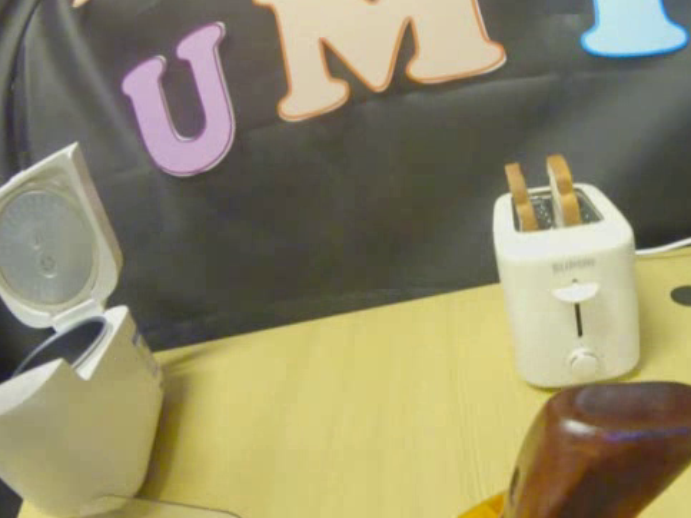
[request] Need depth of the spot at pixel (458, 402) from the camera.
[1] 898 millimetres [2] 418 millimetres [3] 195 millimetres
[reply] [2]
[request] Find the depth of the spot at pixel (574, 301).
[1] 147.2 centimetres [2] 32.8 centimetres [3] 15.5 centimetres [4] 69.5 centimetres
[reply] [2]
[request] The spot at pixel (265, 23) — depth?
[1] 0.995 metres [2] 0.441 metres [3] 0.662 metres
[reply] [3]
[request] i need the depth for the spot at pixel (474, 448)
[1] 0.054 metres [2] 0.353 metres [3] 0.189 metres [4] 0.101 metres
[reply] [2]
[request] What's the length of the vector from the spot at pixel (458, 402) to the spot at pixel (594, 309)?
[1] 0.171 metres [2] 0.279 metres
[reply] [1]
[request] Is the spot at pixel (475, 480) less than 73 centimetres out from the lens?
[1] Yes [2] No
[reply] [1]
